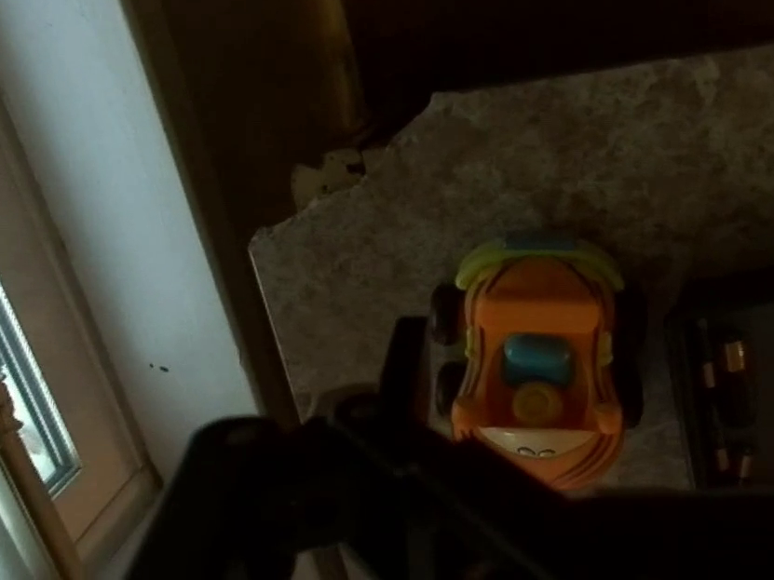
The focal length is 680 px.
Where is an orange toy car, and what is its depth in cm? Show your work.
Pixel: (540, 390)
Edge pixels: (464, 357), (635, 363)
Size in pixels = sqrt((635 - 464)**2 + (363 - 357)**2) = 171 px
Real size ~ 7.7 cm
Depth = focal length * real size / size in pixels = 680 * 7.7 / 171 = 30.6 cm
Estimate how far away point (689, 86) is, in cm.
28.8
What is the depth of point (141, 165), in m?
0.376
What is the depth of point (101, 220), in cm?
39.0
